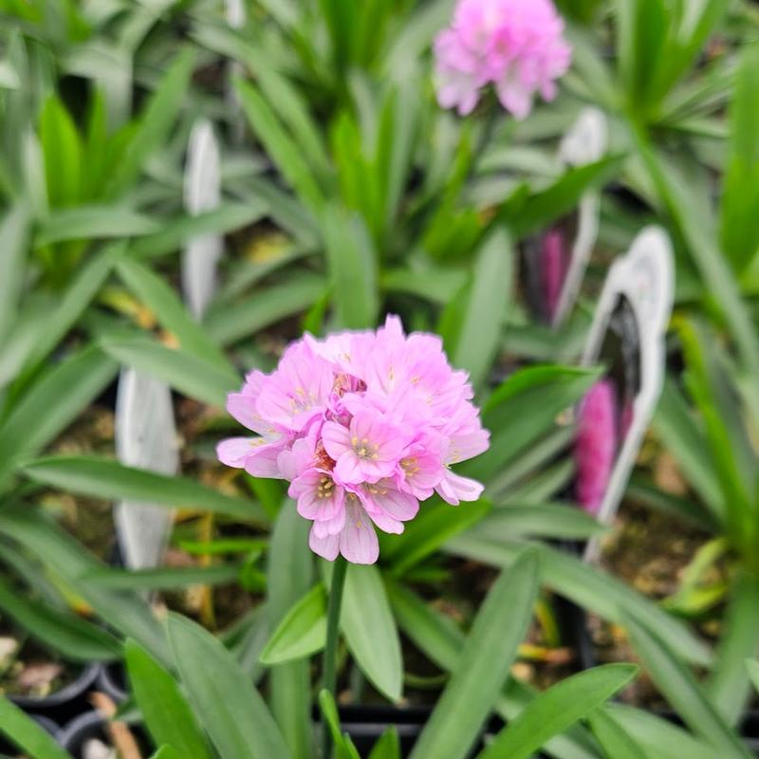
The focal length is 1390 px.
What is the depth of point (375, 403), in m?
0.236
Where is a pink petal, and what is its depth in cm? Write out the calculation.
Position in the image: (359, 537)
Edges: (351, 503), (364, 563)
Size in pixels = √((364 − 351)² + (563 − 503)²) = 61 px
Real size ≈ 1.1 cm
Depth = focal length × real size ÷ size in pixels = 1390 × 1.1 ÷ 61 = 25.1 cm
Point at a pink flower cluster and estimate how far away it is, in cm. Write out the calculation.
Position in the image: (360, 434)
Edges: (219, 445), (481, 424)
Size in pixels = √((481 − 219)² + (445 − 424)²) = 263 px
Real size ≈ 4.6 cm
Depth = focal length × real size ÷ size in pixels = 1390 × 4.6 ÷ 263 = 24.3 cm
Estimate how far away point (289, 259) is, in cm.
41.6
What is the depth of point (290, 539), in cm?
31.8
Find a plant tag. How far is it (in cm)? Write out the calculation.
Position in the image: (630, 352)
Edges: (593, 557), (647, 227)
Size in pixels = √((647 − 593)² + (557 − 227)²) = 334 px
Real size ≈ 7.9 cm
Depth = focal length × real size ÷ size in pixels = 1390 × 7.9 ÷ 334 = 32.9 cm
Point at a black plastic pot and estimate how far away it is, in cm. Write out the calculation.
Position in the image: (62, 698)
Edges: (27, 712), (99, 673)
Size in pixels = √((99 − 27)² + (712 − 673)²) = 82 px
Real size ≈ 1.9 cm
Depth = focal length × real size ÷ size in pixels = 1390 × 1.9 ÷ 82 = 32.2 cm
